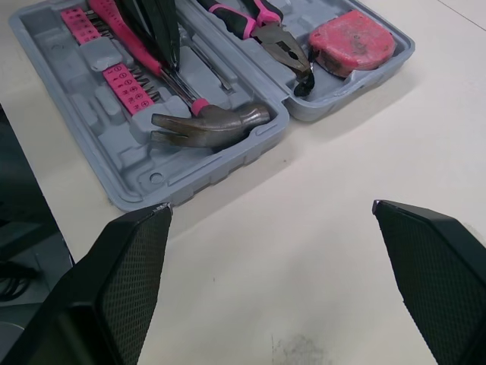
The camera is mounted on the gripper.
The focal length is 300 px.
Euclidean distance the pliers to the tool case - 132 mm
the tape measure grip opening - 61 mm
the pliers camera depth - 239 mm
depth reading for the tape measure - 228 mm
the tool case depth value - 176 mm
